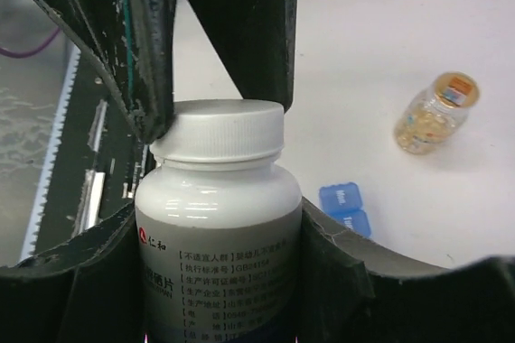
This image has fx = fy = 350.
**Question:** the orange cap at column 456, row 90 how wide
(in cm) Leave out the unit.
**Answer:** 3.6

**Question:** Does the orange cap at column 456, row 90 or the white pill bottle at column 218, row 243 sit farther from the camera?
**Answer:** orange cap

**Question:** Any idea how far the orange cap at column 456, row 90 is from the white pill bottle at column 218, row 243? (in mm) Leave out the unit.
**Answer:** 310

